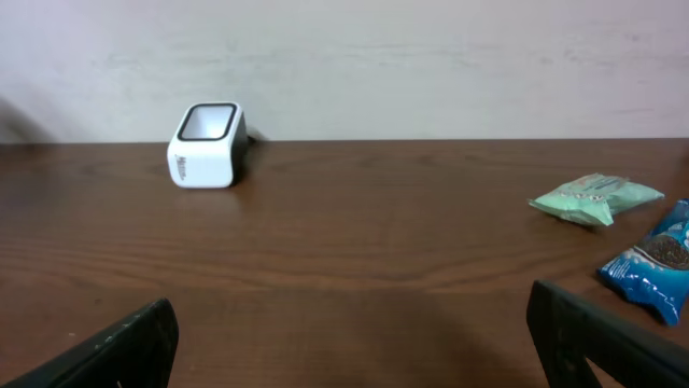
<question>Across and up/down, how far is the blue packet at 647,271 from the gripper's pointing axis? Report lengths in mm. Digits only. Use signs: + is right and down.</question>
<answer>(255, 109)</answer>
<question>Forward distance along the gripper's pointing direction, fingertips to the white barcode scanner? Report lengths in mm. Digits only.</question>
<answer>362</answer>
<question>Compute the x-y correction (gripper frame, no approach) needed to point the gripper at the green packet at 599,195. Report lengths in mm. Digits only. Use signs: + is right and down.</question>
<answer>(274, 85)</answer>
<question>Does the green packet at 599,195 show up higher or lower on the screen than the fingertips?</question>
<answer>higher</answer>
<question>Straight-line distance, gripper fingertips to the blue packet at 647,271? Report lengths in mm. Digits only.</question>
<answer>324</answer>
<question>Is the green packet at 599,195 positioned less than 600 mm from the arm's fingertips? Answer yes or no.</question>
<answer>yes</answer>
